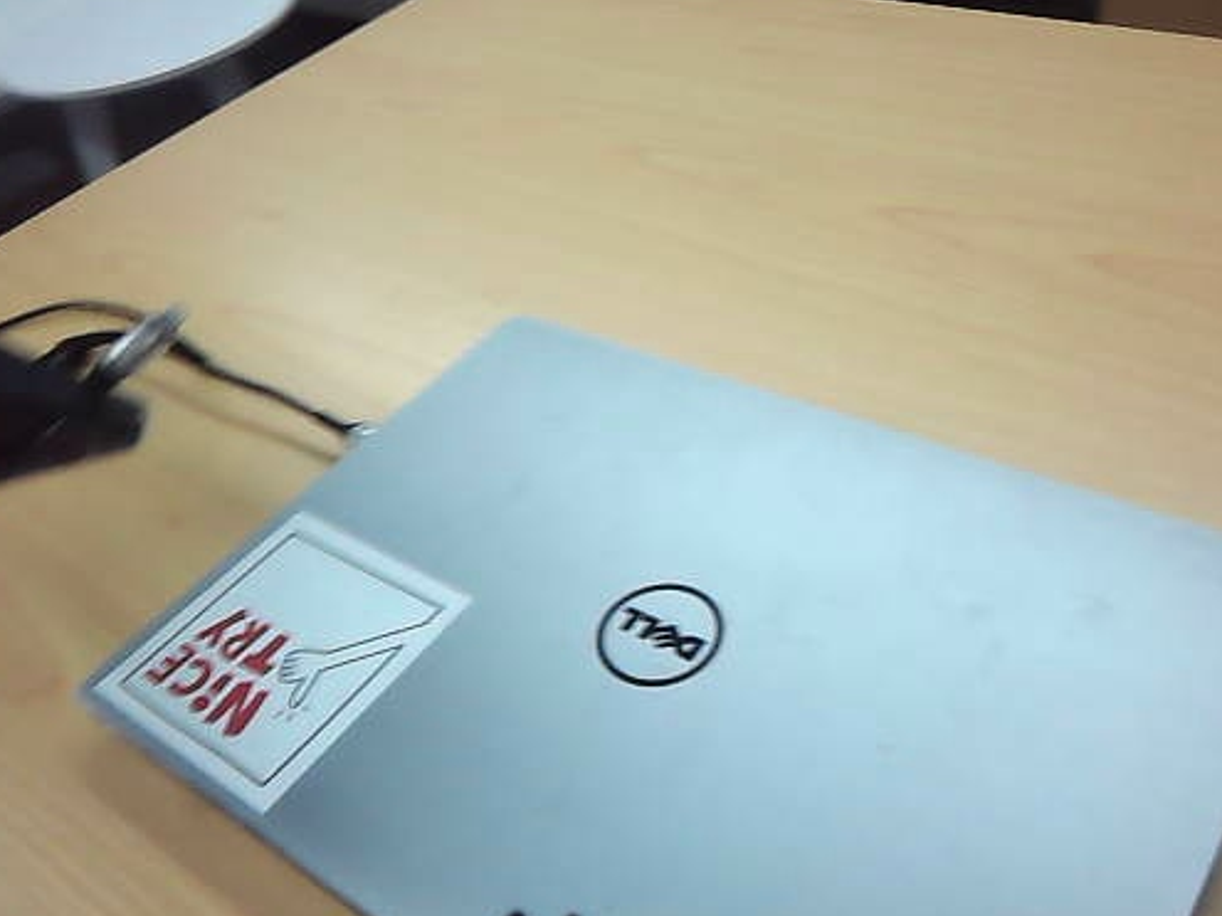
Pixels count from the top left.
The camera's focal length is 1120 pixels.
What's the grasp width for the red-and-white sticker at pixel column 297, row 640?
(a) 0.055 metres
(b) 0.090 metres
(b)
